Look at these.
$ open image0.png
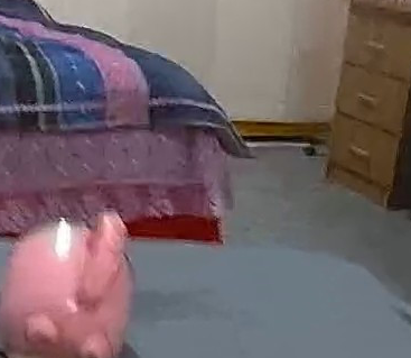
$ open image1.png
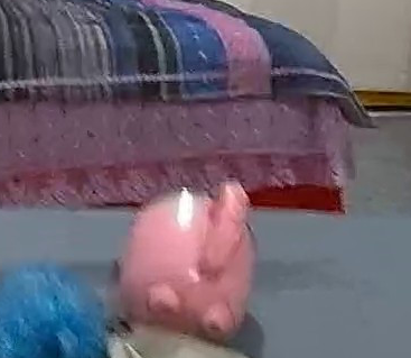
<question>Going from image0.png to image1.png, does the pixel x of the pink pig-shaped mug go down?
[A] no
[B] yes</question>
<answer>A</answer>
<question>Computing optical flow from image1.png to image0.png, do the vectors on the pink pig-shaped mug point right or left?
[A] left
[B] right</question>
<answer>A</answer>
